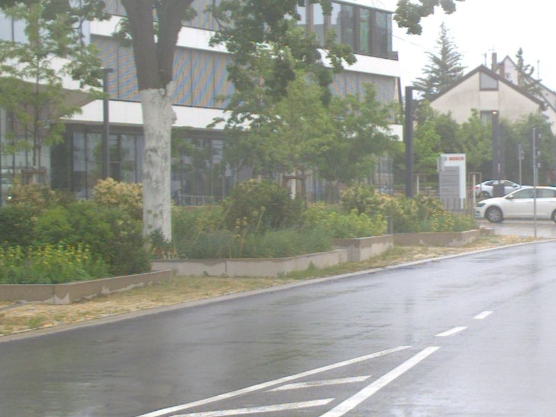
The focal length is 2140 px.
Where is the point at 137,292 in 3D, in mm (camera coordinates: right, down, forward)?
(-1823, 1088, 27908)

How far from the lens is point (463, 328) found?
22.5 meters

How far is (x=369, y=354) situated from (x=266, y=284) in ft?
37.2

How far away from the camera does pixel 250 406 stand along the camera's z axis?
48.2ft

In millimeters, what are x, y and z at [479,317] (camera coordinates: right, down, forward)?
(2237, 1196, 23709)

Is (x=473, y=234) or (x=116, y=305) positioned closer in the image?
(x=116, y=305)

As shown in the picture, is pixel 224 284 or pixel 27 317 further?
pixel 224 284

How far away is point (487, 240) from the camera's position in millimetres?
52303

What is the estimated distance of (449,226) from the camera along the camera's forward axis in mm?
54678

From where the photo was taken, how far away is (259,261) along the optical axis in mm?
35702

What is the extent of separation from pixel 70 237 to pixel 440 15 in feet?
41.6

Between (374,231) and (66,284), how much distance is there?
59.1 feet

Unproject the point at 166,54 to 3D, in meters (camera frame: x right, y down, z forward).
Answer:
(-2.04, -2.79, 39.32)

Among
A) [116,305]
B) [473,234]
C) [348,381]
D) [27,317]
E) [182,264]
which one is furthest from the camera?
[473,234]

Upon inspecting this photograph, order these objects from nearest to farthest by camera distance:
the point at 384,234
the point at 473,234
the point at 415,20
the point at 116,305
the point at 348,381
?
the point at 348,381
the point at 116,305
the point at 415,20
the point at 384,234
the point at 473,234

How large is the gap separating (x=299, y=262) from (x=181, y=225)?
3090 mm

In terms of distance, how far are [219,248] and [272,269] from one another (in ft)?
4.69

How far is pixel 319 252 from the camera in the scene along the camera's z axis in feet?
122

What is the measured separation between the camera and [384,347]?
1961 centimetres

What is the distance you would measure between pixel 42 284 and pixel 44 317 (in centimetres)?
463

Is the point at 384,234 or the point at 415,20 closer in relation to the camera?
the point at 415,20

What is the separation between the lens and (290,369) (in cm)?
1717

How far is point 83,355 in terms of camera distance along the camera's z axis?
1141 inches
